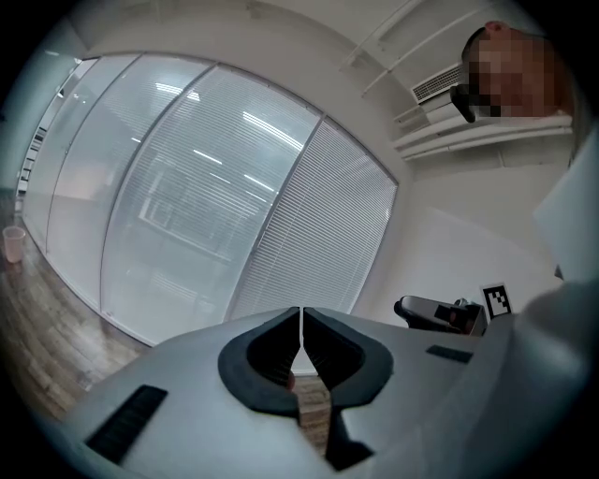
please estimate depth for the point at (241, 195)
Around 87.4 centimetres.

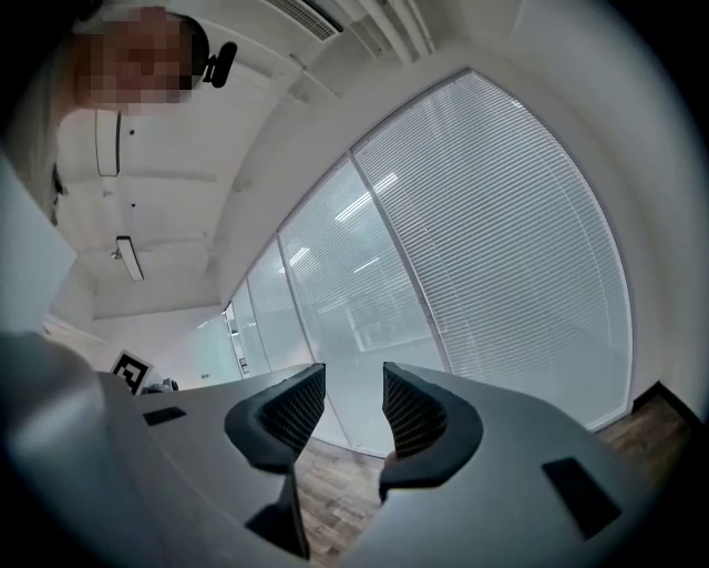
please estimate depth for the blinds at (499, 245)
Around 63.9 centimetres.

